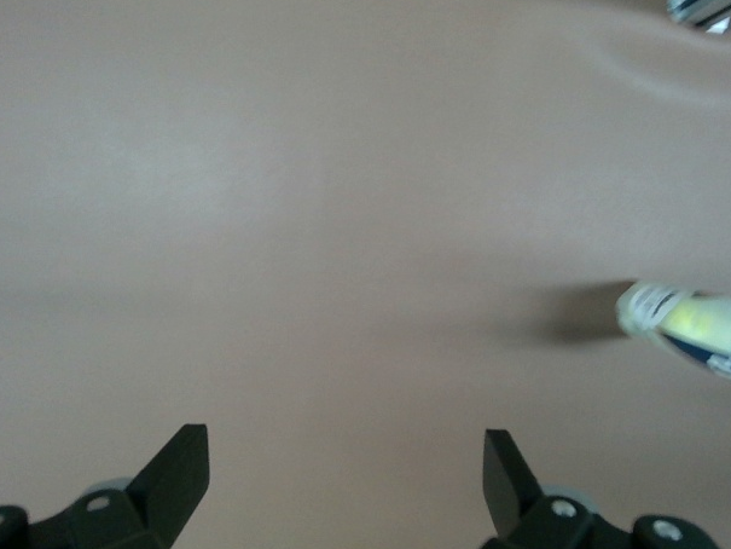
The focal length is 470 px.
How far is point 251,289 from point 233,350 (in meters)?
0.08

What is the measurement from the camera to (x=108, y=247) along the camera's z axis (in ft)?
1.86

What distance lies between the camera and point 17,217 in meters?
0.56

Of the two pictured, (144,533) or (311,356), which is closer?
(144,533)

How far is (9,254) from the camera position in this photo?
1.864ft

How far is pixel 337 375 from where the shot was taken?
59.3 centimetres

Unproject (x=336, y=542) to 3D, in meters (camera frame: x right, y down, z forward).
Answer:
(-0.039, 0.359, 0.623)

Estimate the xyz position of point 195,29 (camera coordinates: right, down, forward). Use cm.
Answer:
(-19.5, -28.0, 53.8)

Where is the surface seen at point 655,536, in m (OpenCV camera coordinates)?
(0.059, 0.053, 0.092)

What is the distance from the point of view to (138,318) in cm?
58.0

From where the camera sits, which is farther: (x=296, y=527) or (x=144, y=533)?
(x=296, y=527)

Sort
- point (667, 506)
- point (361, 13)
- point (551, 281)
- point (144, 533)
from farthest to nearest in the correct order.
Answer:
point (667, 506), point (551, 281), point (361, 13), point (144, 533)

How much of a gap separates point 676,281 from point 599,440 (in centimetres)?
23.1

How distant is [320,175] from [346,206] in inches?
1.84

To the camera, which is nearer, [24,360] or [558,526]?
[558,526]

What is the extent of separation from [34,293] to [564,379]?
2.205ft

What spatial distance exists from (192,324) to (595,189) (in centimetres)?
52.4

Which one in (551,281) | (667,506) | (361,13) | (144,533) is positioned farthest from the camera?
(667,506)

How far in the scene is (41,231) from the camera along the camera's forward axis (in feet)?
1.85

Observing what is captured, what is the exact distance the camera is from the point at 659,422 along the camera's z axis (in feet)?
2.00

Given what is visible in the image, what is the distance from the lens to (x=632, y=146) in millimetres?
562

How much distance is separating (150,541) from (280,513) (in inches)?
23.53

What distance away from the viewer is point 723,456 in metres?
0.62
